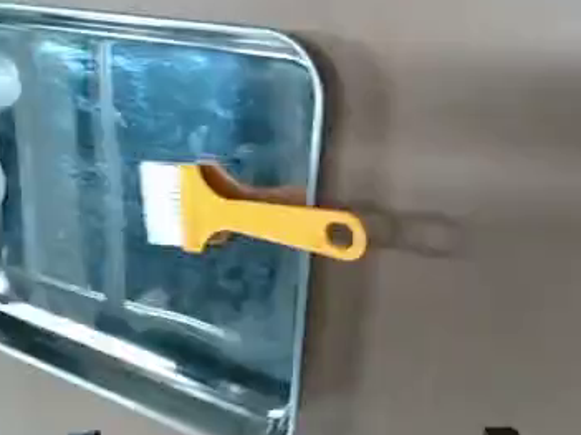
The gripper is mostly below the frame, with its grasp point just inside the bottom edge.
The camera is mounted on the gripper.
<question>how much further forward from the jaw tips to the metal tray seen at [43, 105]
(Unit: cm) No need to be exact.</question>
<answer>Looking down the gripper's axis, the fingertips are behind the metal tray seen at [43, 105] by 22 cm.</answer>
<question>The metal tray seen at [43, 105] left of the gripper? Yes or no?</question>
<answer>Yes.</answer>
